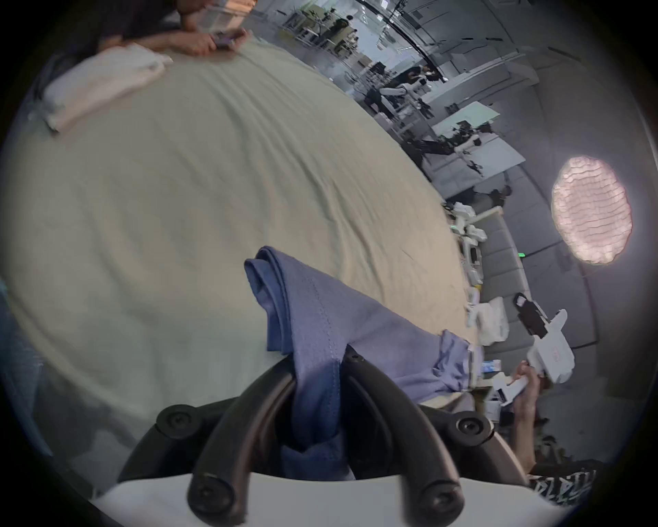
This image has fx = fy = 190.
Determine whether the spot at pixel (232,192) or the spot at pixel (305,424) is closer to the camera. The spot at pixel (305,424)
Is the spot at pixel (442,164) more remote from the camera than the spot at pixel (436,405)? Yes
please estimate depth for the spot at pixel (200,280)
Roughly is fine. 163 mm
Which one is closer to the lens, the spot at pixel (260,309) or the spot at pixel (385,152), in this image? The spot at pixel (260,309)
